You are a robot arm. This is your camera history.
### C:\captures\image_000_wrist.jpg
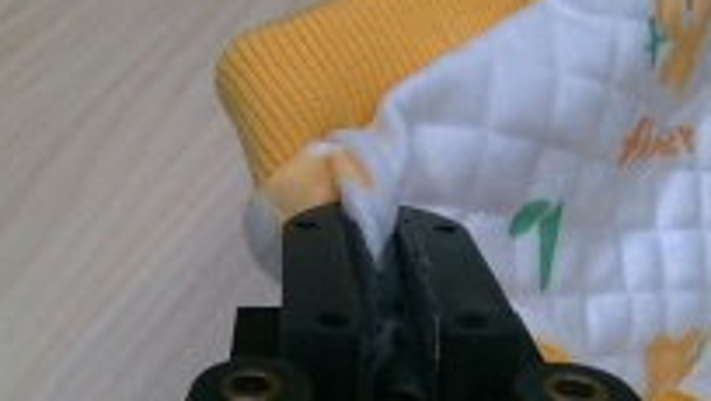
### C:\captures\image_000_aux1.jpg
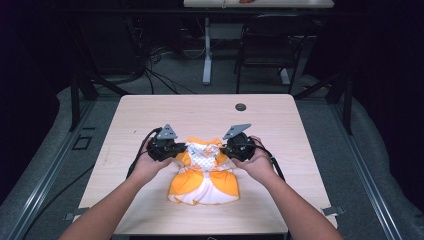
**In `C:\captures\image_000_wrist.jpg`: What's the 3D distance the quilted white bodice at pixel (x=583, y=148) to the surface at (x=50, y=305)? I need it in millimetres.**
151 mm.

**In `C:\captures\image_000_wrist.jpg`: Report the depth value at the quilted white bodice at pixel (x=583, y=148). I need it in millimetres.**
116 mm.

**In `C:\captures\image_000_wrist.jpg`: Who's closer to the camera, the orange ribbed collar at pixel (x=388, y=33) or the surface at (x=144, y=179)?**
The orange ribbed collar at pixel (x=388, y=33).

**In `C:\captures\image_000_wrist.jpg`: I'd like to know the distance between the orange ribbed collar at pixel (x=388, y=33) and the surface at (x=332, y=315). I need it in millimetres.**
46 mm.

